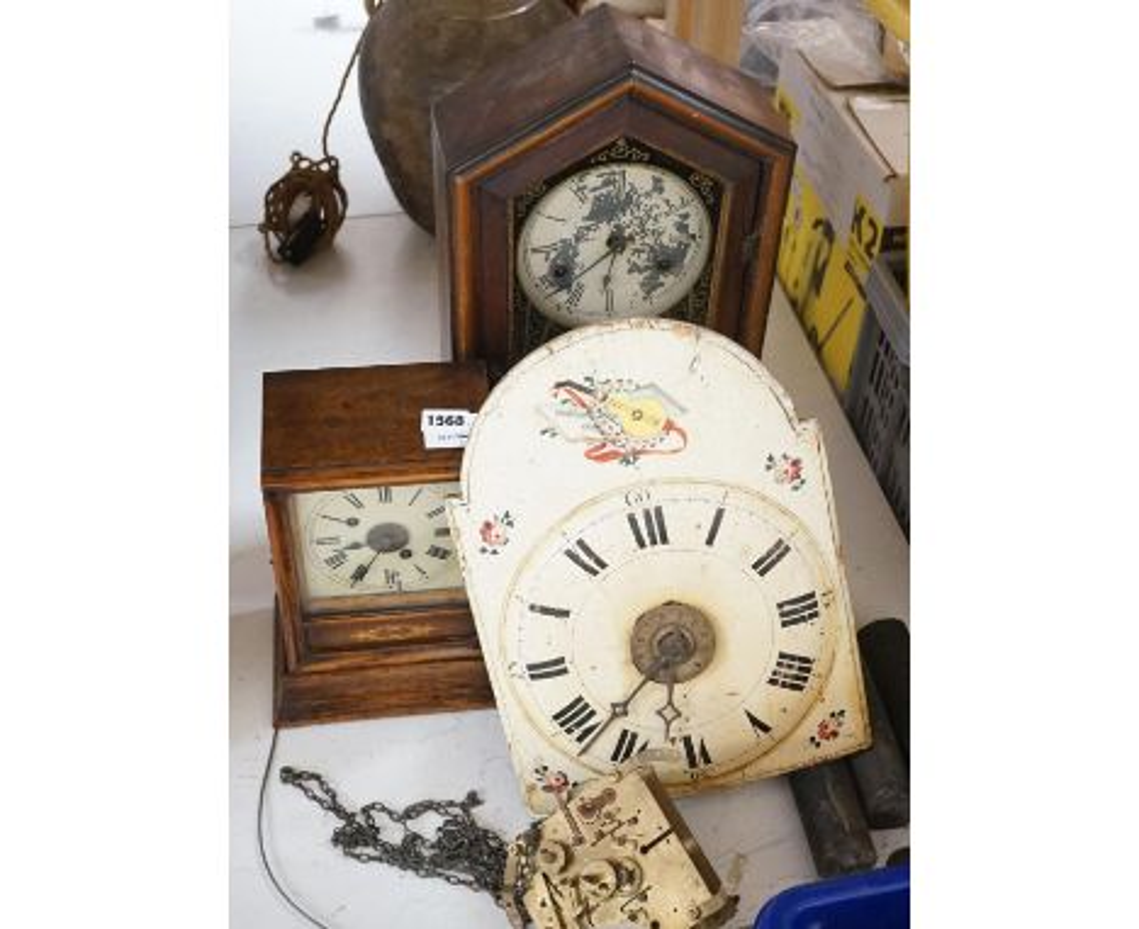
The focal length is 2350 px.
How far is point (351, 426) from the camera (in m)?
1.747
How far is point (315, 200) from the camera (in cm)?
225.6
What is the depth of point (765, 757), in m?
1.763
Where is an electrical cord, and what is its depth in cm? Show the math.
Location: (307, 195)
Endpoints: (285, 261), (366, 30)
Size in pixels = √((366 − 285)² + (261 − 30)²) = 245 px
Actual size ≈ 23.6 cm
Depth = focal length × actual size / size in pixels = 2350 × 23.6 / 245 = 226.4 cm
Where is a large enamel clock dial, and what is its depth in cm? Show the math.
Location: (655, 562)
Endpoints: (578, 329), (728, 781)
Size in pixels = √((728 − 578)² + (781 − 329)²) = 476 px
Actual size ≈ 34.8 cm
Depth = focal length × actual size / size in pixels = 2350 × 34.8 / 476 = 171.8 cm
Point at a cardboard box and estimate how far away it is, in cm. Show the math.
Location: (840, 195)
Endpoints: (835, 387), (845, 62)
Size in pixels = √((845 − 835)² + (387 − 62)²) = 325 px
Actual size ≈ 29.4 cm
Depth = focal length × actual size / size in pixels = 2350 × 29.4 / 325 = 212.6 cm
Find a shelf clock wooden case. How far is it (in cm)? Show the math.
Location: (366, 543)
Endpoints: (356, 368), (376, 713)
Size in pixels = √((376 − 356)² + (713 − 368)²) = 346 px
Actual size ≈ 26.2 cm
Depth = focal length × actual size / size in pixels = 2350 × 26.2 / 346 = 177.9 cm
